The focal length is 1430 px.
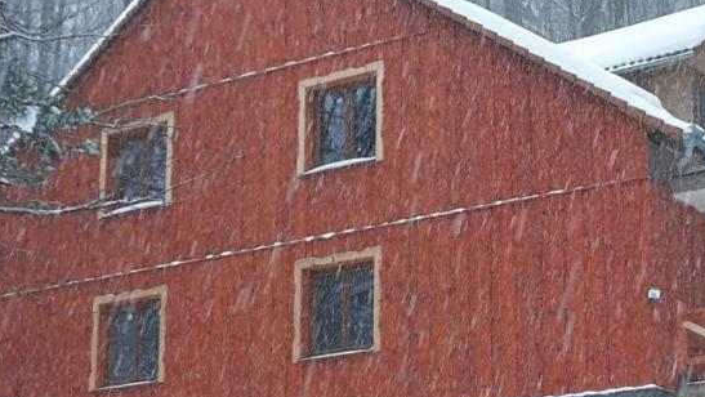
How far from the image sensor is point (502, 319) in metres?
16.7

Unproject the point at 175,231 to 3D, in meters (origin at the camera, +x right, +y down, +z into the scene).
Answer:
(-2.37, 0.45, 19.71)

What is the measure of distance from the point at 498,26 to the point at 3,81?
8.98 meters

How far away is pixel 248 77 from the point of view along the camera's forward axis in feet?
64.5

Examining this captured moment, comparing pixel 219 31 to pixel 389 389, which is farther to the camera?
pixel 219 31

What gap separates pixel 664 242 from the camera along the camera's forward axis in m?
16.2

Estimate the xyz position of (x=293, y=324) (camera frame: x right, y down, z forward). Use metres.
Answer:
(-0.74, 1.59, 18.20)

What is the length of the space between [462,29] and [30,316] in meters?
7.53

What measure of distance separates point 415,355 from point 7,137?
19.4 feet

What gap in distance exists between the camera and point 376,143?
18201mm

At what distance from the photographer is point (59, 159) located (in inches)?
457

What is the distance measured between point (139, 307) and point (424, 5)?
5.71m

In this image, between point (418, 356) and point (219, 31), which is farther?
point (219, 31)

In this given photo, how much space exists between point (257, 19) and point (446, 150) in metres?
3.78

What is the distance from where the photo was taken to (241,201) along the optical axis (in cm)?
1917

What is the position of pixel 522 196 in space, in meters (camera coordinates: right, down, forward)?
(2.02, -0.03, 16.95)

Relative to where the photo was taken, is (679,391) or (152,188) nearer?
(679,391)

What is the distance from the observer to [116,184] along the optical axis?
20433mm

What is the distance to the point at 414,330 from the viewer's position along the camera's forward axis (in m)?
17.3

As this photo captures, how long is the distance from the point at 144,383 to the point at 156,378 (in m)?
0.17

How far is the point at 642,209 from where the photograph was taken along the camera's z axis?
1610cm
